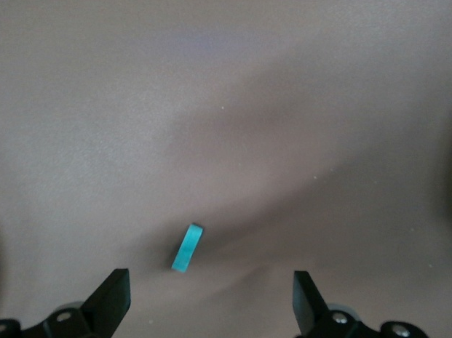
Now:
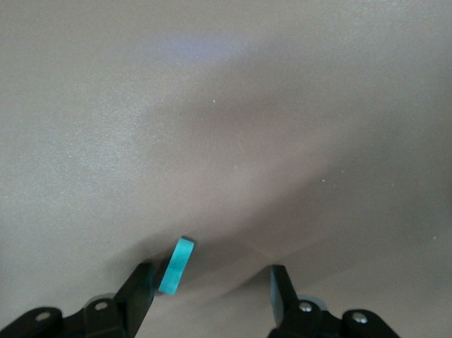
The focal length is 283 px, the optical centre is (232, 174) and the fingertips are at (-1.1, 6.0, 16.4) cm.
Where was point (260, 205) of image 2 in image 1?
[260, 197]
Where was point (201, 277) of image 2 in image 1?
[209, 258]
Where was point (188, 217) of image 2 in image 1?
[199, 206]
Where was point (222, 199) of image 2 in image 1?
[228, 191]
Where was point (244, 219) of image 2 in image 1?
[247, 208]
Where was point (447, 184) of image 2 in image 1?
[424, 183]
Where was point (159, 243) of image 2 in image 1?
[172, 227]
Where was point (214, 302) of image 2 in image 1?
[219, 280]
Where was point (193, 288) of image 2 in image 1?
[201, 267]
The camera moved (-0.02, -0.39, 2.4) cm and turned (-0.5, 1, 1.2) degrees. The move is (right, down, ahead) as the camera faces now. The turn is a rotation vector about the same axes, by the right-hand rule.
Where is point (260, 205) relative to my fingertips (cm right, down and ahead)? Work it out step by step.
Same point in image 1: (260, 197)
Lens distortion: small
Without the rotation = (260, 197) rotated by (0.5, -1, -1.2) degrees = (255, 194)
Parallax in y = 194 - 205 = -11 px
Pixels from centre = 194 - 174 = 20 px
Depth = (focal length * move down - pixels from centre * move ahead) / parallax = (283 * (-0.39) - 20 * 2.4) / (-11) = (-110.37 - 48) / (-11) = -158.37 / (-11) = 14.4 cm
Right of the camera = (x - centre x) * depth / focal length = (260 - 232) * 14.4 / 283 = 1.4 cm
Down from the camera = (y - centre y) * depth / focal length = (205 - 174) * 14.4 / 283 = 1.6 cm
Offset = (right, down, depth) - fingertips = (1.4, 1.6, 14.4) - (-1.1, 6.0, 16.4) = (2.5, -4.4, -2.0) cm
Is that point where the fingertips would close? no
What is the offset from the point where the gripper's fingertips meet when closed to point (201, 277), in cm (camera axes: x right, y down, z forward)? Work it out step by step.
Same point in image 1: (209, 258)
Lens distortion: small
Without the rotation = (209, 258) rotated by (0.5, -1, -1.2) degrees = (206, 256)
Parallax in y = 256 - 277 = -21 px
Pixels from centre = 256 - 174 = 82 px
Depth = (focal length * move down - pixels from centre * move ahead) / parallax = (283 * (-0.39) - 82 * 2.4) / (-21) = (-110.37 - 196.8) / (-21) = -307.17 / (-21) = 14.6 cm
Right of the camera = (x - centre x) * depth / focal length = (201 - 232) * 14.6 / 283 = -1.6 cm
Down from the camera = (y - centre y) * depth / focal length = (277 - 174) * 14.6 / 283 = 5.3 cm
Offset = (right, down, depth) - fingertips = (-1.6, 5.3, 14.6) - (-1.1, 6.0, 16.4) = (-0.5, -0.7, -1.8) cm
Is that point where the fingertips would close? yes
